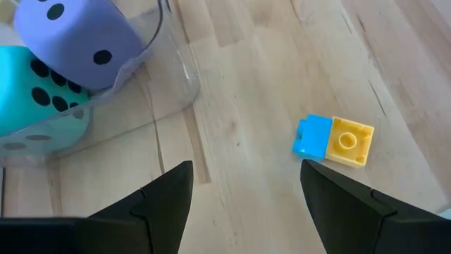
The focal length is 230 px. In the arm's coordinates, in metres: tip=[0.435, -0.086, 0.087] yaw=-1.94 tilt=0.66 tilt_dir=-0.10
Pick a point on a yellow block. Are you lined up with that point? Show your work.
Yellow block: at (351, 134)
Spot straight below the gripper: (261, 181)
Offset right in the image: about 0.072 m
Offset up in the image: about 0.034 m
Image right, in the arm's axes = (cos(yaw), sin(yaw)) = (cos(-1.94), sin(-1.94)) = (-0.361, -0.933)
Image up, in the arm's axes = (-sin(yaw), cos(yaw)) = (0.933, -0.361)
Move = offset right * image right + offset up * image up = 0.072 * (-0.361, -0.933) + 0.034 * (0.933, -0.361) = (0.006, -0.079) m
New position = tip + move = (0.435, -0.086) + (0.006, -0.079) = (0.441, -0.165) m
Length of the move = sqrt(0.006^2 + (-0.079)^2) = 0.079 m
Lined up (within 0.02 m)? 0.079 >= 0.02, so no
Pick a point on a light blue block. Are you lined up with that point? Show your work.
Light blue block: at (313, 127)
Spot straight below the gripper: (261, 181)
Offset right in the image: about 0.044 m
Offset up in the image: about 0.039 m
Image right, in the arm's axes = (cos(yaw), sin(yaw)) = (cos(-1.94), sin(-1.94)) = (-0.361, -0.933)
Image up, in the arm's axes = (-sin(yaw), cos(yaw)) = (0.933, -0.361)
Move = offset right * image right + offset up * image up = 0.044 * (-0.361, -0.933) + 0.039 * (0.933, -0.361) = (0.021, -0.055) m
New position = tip + move = (0.435, -0.086) + (0.021, -0.055) = (0.456, -0.141) m
Length of the move = sqrt(0.021^2 + (-0.055)^2) = 0.059 m
Lined up (within 0.02 m)? 0.059 >= 0.02, so no
